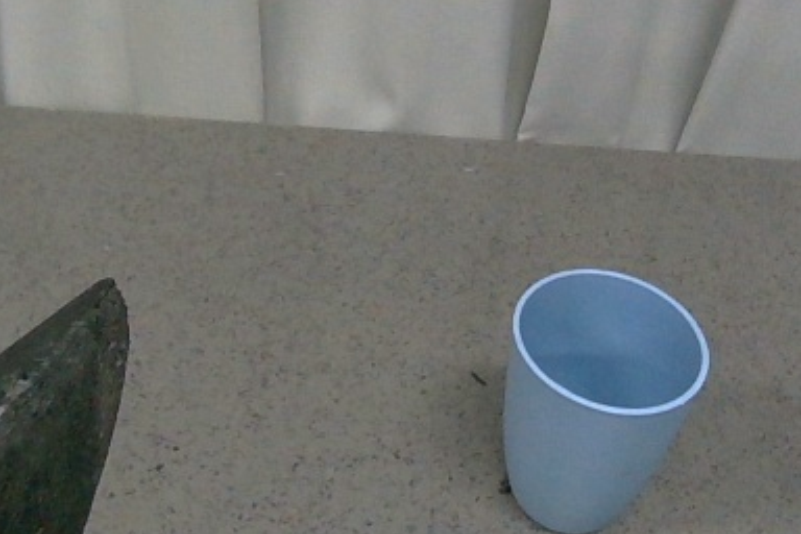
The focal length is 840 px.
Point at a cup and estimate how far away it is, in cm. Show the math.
Location: (608, 366)
Endpoints: (588, 533), (619, 275)
Apparent size = sqrt((619 - 588)**2 + (533 - 275)**2) = 260 px
Actual size ~ 11.5 cm
Depth = focal length * actual size / apparent size = 840 * 11.5 / 260 = 37.2 cm
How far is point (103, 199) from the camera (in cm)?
56.1
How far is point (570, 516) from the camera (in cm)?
35.9
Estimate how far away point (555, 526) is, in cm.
37.0
